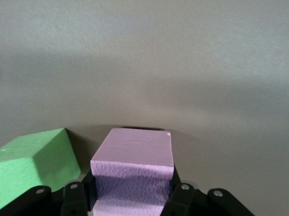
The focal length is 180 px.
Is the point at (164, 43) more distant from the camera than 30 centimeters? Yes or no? no
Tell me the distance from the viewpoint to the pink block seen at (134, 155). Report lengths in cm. ~13.3 centimeters
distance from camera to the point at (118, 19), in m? ~0.163 meters
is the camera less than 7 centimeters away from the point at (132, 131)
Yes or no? no
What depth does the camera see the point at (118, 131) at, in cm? ~17.7 centimeters
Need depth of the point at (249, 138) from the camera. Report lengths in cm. ~18.8 centimeters
